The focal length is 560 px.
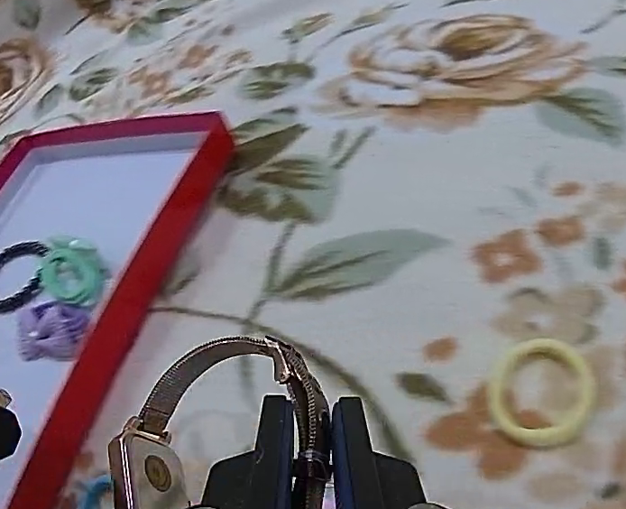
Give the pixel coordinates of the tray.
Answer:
(205, 164)

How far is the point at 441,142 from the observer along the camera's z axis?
0.879 ft

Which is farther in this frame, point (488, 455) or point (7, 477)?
point (7, 477)

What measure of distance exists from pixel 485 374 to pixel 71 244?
23.9 cm

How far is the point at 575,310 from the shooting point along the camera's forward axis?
0.616ft

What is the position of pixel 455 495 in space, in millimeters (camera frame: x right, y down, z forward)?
(46, 77, 162)

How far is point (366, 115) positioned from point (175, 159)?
0.424 feet

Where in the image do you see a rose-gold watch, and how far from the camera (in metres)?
[146,476], 0.133 metres

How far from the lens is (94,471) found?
221mm

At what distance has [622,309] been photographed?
18.0 centimetres

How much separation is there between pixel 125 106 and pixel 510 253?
14.25 inches

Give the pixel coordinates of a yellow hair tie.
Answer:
(543,394)

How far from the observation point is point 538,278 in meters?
0.203

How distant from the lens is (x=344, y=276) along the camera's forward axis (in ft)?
0.797

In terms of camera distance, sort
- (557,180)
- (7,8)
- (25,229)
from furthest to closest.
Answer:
1. (7,8)
2. (25,229)
3. (557,180)

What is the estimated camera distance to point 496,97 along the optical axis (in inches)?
10.65

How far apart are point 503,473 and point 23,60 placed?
0.648m

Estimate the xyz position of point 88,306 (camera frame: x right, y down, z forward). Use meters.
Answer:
(-0.125, 0.029, 0.291)

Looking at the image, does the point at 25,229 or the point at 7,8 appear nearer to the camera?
the point at 25,229

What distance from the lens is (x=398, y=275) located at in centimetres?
23.1
